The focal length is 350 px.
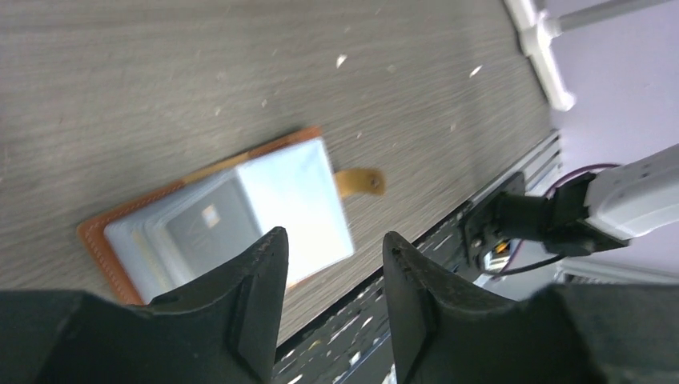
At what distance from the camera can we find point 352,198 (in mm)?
302

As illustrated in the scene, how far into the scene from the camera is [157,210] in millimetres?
176

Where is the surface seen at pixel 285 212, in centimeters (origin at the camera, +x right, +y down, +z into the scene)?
(-3.6, 1.2, 23.1)

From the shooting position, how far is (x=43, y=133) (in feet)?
0.53

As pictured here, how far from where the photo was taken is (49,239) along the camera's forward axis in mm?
164

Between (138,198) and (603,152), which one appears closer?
(138,198)

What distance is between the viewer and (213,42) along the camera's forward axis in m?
0.21

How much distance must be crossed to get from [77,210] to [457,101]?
38.0 cm

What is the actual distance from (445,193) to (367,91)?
0.549ft

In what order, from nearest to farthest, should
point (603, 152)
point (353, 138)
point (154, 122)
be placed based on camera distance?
point (154, 122) → point (353, 138) → point (603, 152)

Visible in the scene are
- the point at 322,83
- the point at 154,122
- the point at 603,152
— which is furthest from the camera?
the point at 603,152

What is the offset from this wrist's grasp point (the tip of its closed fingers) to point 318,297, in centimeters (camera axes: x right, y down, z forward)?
(-1.5, 6.6, 13.3)

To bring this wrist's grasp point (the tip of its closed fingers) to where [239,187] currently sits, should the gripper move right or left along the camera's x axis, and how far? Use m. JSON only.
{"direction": "left", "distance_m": 0.058}

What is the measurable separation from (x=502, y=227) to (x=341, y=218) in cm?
32.1

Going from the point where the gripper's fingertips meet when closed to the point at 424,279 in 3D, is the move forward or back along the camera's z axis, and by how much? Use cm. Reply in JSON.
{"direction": "back", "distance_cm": 6.2}

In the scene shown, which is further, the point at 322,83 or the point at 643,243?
the point at 643,243

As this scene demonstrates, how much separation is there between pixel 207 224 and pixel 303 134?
0.10 meters

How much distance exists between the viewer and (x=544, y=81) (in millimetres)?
581

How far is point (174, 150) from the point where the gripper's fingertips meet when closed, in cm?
11.4

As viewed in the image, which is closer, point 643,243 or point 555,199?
point 555,199

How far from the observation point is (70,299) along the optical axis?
0.03 metres

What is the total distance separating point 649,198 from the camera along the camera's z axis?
12.39 inches

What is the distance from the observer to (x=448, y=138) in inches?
15.84

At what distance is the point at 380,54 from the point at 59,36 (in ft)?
0.77

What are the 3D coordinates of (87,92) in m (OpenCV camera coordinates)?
(-0.125, -0.051, 0.170)

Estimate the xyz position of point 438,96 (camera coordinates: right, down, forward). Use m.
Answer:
(0.110, -0.109, 0.382)

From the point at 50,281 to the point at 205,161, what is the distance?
97 mm
